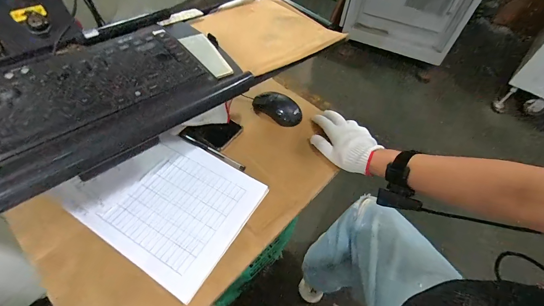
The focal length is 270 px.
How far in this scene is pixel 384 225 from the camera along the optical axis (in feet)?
1.898

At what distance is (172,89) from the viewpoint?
0.331 m

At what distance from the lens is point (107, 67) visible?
0.334 m

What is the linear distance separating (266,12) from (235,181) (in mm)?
326

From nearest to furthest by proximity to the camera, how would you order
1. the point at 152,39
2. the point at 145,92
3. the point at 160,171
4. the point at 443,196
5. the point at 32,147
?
the point at 32,147 < the point at 145,92 < the point at 152,39 < the point at 443,196 < the point at 160,171

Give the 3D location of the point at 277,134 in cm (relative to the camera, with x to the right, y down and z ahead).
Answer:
(1.2, -3.8, 56.8)

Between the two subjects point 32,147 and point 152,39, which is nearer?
point 32,147

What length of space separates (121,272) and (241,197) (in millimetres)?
213

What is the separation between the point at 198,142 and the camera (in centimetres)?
52.2

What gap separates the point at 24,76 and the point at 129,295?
316mm

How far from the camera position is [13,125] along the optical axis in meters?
0.276

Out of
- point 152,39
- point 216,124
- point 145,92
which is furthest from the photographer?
point 216,124

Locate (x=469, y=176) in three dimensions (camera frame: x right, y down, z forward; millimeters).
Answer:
(273, 32, 376)

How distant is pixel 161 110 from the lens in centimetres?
32.2

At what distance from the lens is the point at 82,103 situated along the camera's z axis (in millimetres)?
302

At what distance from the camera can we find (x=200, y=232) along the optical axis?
0.427 m

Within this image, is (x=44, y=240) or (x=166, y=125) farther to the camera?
(x=44, y=240)

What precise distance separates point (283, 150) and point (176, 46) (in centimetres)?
27.4

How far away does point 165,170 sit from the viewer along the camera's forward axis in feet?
1.598

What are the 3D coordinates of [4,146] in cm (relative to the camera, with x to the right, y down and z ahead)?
(-26.0, -0.6, 26.3)

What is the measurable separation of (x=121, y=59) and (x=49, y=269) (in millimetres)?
314

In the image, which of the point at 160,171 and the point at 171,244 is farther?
the point at 160,171

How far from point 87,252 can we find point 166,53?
0.325 metres
